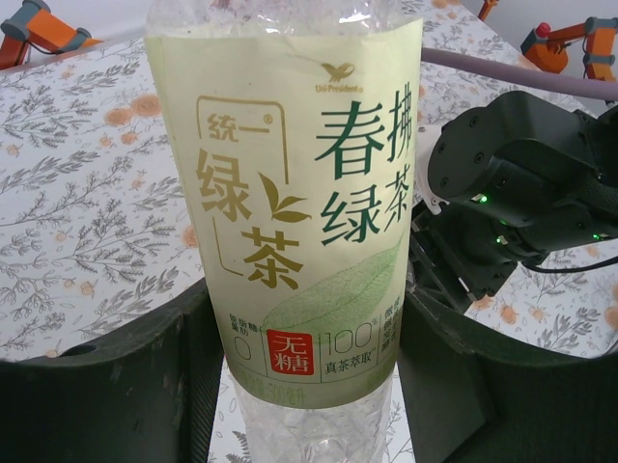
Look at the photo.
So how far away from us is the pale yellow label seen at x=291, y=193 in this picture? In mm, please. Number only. 74
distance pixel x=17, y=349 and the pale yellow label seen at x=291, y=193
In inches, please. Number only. 15.5
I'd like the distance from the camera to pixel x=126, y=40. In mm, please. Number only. 546
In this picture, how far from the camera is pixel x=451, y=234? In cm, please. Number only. 31.2
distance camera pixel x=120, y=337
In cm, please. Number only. 8.1
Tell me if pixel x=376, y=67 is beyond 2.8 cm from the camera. Yes.
